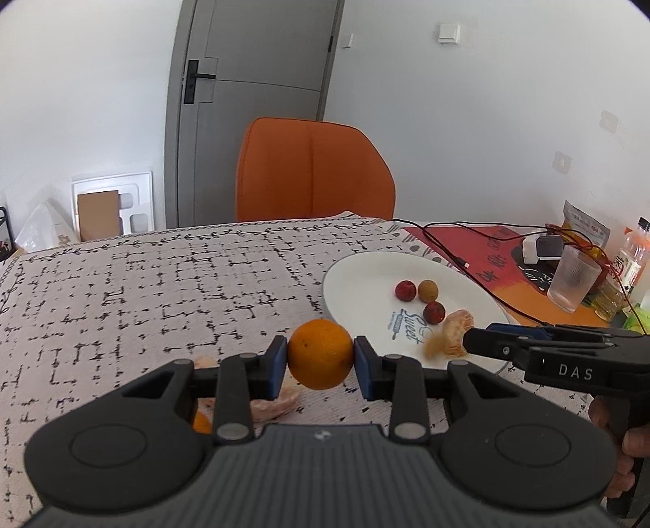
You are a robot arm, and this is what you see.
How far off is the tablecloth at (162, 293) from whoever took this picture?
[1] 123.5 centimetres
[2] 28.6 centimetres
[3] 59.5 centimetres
[2] 28.6 centimetres
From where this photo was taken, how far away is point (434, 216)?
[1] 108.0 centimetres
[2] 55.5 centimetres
[1] 108.0 centimetres
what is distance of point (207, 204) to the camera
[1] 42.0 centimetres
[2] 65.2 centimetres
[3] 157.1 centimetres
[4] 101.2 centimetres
[3] 157.1 centimetres
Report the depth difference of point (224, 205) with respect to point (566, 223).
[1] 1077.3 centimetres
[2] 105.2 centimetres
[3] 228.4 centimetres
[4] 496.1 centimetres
[2] 105.2 centimetres
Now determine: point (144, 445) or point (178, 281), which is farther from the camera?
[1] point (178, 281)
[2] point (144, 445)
[1] point (178, 281)
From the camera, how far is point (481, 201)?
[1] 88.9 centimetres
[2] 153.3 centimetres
[1] 88.9 centimetres
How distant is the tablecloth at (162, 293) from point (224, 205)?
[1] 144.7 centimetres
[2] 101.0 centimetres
[1] 144.7 centimetres
